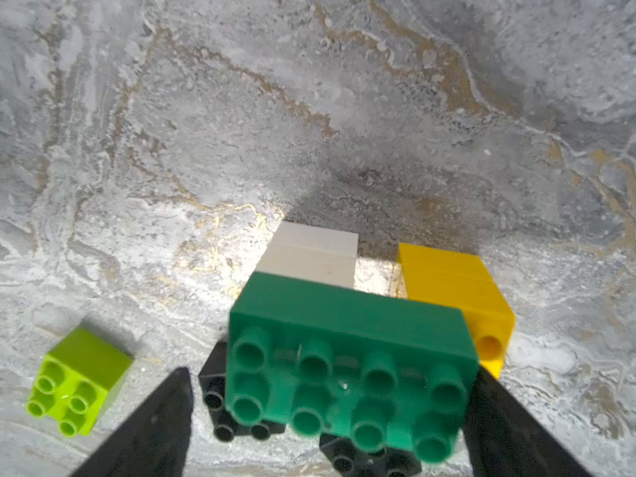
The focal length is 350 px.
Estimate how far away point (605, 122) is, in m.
0.121
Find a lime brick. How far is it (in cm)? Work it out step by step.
Position in the image: (81, 374)
Opposite edges: (42, 362), (110, 404)
Apparent span = sqrt((110 - 42)^2 + (404 - 362)^2) = 80 px
Real span ≈ 3.4 cm
Depth = focal length * real span / apparent span = 350 * 3.4 / 80 = 14.9 cm
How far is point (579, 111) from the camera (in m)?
0.121
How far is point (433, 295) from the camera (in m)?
0.108
